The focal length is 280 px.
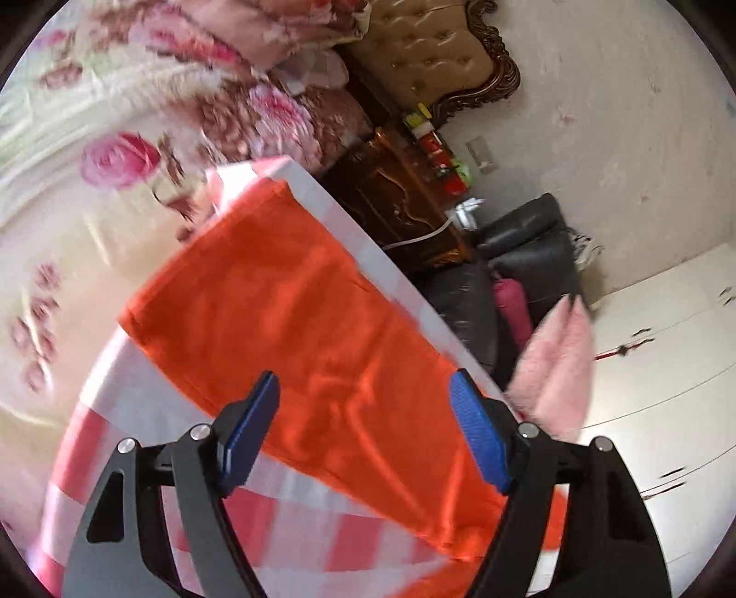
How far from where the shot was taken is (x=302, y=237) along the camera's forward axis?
0.23 meters

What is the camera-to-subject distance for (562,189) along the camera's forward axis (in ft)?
3.47

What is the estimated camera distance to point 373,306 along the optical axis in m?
0.27

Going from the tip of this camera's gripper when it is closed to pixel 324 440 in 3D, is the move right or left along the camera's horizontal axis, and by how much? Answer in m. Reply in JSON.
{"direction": "left", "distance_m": 0.030}

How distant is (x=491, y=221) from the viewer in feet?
4.29

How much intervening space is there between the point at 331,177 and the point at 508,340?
864 millimetres

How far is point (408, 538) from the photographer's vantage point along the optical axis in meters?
0.20

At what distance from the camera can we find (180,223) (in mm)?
342

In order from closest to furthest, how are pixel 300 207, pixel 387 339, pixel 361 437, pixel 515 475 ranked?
1. pixel 515 475
2. pixel 361 437
3. pixel 300 207
4. pixel 387 339

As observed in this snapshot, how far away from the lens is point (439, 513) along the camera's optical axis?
24.8 cm

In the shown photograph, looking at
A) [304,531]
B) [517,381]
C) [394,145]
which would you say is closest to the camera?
[304,531]

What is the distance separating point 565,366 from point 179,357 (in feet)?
3.68

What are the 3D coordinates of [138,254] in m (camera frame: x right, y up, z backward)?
(-0.306, 0.064, -0.281)

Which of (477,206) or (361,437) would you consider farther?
(477,206)

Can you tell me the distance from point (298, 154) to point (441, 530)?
75.5 centimetres

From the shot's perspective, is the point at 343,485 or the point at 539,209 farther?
the point at 539,209

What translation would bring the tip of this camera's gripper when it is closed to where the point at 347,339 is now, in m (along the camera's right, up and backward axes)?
(-0.016, 0.004, -0.101)

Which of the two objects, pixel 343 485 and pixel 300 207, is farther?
pixel 300 207

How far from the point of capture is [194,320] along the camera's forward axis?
141mm

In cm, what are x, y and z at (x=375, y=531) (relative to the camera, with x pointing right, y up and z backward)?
(0.6, -19.2, -18.1)

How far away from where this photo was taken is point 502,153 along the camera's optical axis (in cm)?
105.9

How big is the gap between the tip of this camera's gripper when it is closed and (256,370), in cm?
7.6

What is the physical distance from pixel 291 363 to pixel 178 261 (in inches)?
3.93

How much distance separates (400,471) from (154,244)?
408mm

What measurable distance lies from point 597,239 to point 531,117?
75.3cm

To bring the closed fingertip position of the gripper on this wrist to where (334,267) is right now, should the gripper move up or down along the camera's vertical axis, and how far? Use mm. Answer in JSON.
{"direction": "up", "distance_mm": 65}

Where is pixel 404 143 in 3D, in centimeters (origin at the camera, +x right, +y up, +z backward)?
(12.8, 55.9, -88.0)
